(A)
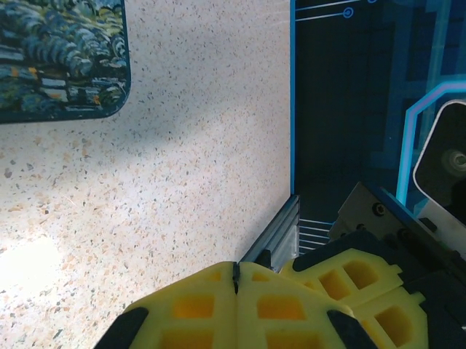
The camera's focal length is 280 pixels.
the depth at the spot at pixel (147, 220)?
The camera is separated from the spot at pixel (147, 220) by 219 millimeters.
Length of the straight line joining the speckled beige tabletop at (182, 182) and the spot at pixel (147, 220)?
The straight-line distance between the speckled beige tabletop at (182, 182) and the spot at pixel (147, 220) is 51 millimeters.
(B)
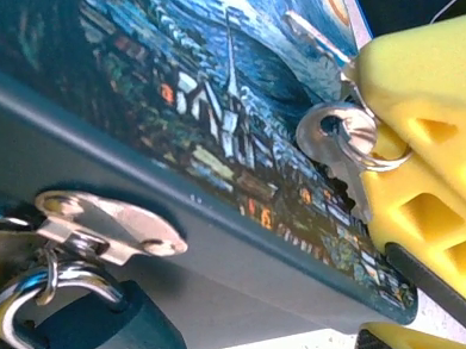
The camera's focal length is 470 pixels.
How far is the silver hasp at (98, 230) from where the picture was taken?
Looking through the camera, the silver hasp at (98, 230) is about 58 millimeters away.
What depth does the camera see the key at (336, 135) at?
The range from the camera to the key at (336, 135) is 88 millimeters.
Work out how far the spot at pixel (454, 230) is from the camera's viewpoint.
Looking through the camera, the spot at pixel (454, 230) is about 93 millimeters away.
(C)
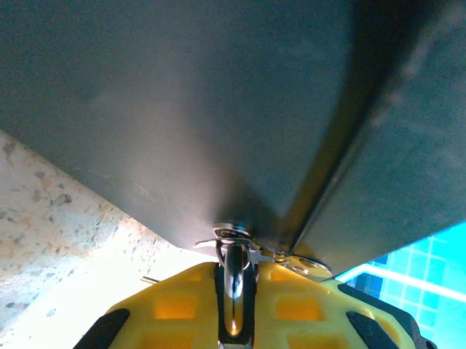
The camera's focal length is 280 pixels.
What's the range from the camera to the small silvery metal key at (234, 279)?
The small silvery metal key at (234, 279) sits 69 millimeters from the camera.
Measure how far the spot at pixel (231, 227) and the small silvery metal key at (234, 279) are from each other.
The distance of the spot at pixel (231, 227) from the small silvery metal key at (234, 279) is about 17 millimeters.
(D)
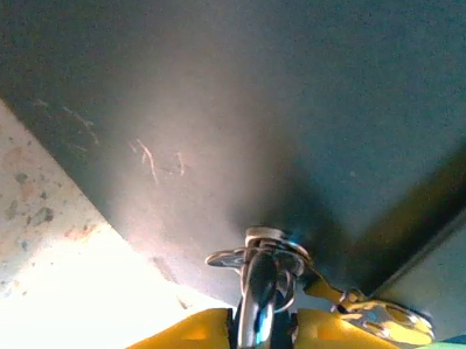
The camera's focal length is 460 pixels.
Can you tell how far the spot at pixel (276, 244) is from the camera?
The depth of the spot at pixel (276, 244) is 77 millimeters.
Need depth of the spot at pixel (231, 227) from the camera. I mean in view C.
The distance between the camera and the spot at pixel (231, 227) comes out to 82 millimeters.
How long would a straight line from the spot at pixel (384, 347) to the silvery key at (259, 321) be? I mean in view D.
Between the spot at pixel (384, 347) and the silvery key at (259, 321), the distance is 22 millimeters.
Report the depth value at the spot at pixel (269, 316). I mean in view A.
The distance between the lens and the spot at pixel (269, 316) is 71 millimeters.
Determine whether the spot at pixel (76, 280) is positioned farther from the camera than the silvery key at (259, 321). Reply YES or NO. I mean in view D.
YES.
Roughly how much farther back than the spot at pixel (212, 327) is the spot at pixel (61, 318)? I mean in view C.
From the viewpoint, the spot at pixel (61, 318) is farther than the spot at pixel (212, 327) by approximately 33 millimeters.
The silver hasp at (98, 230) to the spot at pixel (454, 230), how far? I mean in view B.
From the silver hasp at (98, 230) to the spot at pixel (454, 230) it is 69 millimeters.
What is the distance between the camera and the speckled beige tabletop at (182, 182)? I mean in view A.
The distance between the lens and the speckled beige tabletop at (182, 182) is 255 millimeters.
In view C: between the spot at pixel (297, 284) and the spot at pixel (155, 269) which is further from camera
Comparing the spot at pixel (297, 284) with the spot at pixel (155, 269), the object at greater depth is the spot at pixel (155, 269).
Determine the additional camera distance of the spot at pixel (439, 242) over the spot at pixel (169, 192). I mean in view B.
The depth offset of the spot at pixel (439, 242) relative to the spot at pixel (169, 192) is 40 millimeters.
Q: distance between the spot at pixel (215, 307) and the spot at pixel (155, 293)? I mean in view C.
The direct distance between the spot at pixel (215, 307) and the spot at pixel (155, 293) works out to 16 millimeters.
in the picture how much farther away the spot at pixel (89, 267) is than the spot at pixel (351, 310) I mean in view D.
The spot at pixel (89, 267) sits deeper in the scene than the spot at pixel (351, 310), by 23 millimeters.
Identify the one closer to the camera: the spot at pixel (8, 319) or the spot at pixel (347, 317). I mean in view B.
Comparing the spot at pixel (8, 319) and the spot at pixel (347, 317), the smaller distance from the camera belongs to the spot at pixel (8, 319).
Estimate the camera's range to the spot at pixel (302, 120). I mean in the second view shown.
Looking through the camera, the spot at pixel (302, 120) is about 88 millimeters away.
